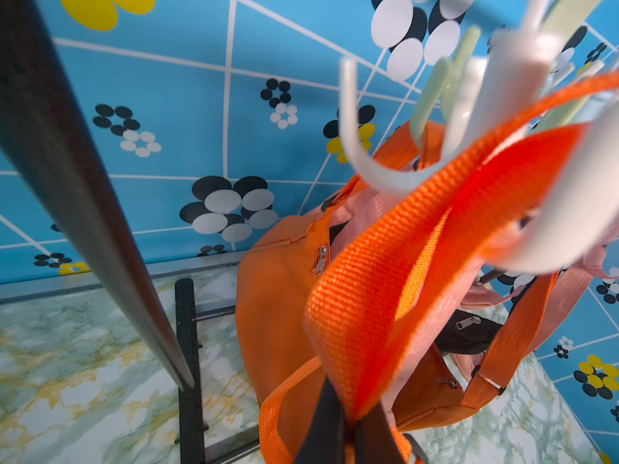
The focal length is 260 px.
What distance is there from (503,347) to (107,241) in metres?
0.30

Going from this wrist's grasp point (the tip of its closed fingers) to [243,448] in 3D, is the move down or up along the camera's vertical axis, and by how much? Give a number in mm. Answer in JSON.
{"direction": "down", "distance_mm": 238}

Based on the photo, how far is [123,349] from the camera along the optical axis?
42.3 centimetres

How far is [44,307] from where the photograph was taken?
42.5cm

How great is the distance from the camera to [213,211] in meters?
0.47

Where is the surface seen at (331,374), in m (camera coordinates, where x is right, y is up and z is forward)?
(0.007, -0.040, 0.080)

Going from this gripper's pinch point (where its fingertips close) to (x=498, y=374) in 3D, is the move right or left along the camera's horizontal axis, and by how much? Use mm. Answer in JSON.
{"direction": "right", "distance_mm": 175}

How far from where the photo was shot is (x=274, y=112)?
1.144ft

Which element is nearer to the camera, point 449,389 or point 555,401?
point 449,389

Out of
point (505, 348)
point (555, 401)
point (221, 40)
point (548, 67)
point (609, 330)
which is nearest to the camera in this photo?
point (548, 67)

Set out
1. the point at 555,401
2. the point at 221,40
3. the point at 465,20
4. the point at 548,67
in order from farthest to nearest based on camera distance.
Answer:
the point at 555,401
the point at 465,20
the point at 221,40
the point at 548,67

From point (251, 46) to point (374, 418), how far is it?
322mm

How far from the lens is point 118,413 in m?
0.39

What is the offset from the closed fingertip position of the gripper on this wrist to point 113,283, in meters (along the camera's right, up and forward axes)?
(-0.091, 0.027, 0.020)

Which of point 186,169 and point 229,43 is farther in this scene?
point 186,169

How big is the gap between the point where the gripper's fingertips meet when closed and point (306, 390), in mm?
199

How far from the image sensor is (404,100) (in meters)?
0.39

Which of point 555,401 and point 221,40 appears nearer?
point 221,40

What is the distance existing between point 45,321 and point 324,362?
0.50 m

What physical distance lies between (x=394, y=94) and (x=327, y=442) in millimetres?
419

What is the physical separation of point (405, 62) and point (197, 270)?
0.48 metres

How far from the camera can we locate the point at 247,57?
28.6 centimetres

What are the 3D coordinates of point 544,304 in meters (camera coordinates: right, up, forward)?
(0.192, -0.056, 0.191)

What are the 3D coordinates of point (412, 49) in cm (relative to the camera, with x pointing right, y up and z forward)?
(14.2, 23.4, 32.8)

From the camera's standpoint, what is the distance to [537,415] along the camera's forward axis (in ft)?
1.82

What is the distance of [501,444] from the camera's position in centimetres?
50.0

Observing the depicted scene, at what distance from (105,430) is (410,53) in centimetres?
60.5
